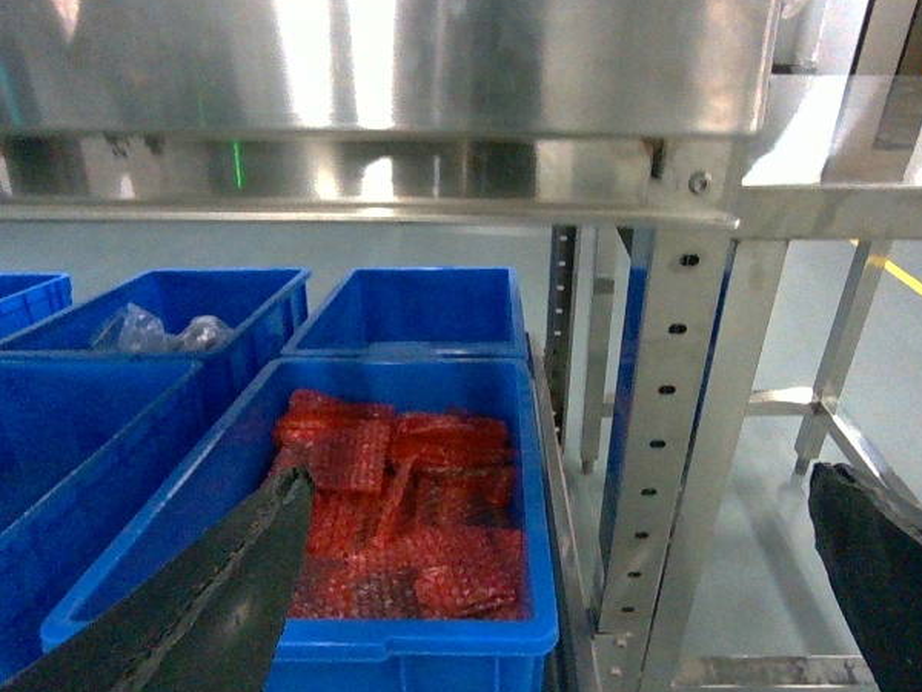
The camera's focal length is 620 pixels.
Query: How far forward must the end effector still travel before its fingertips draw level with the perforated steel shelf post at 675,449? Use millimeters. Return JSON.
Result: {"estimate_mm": 297}
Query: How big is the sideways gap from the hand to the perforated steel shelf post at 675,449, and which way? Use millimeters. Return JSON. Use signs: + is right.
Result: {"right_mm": 120}
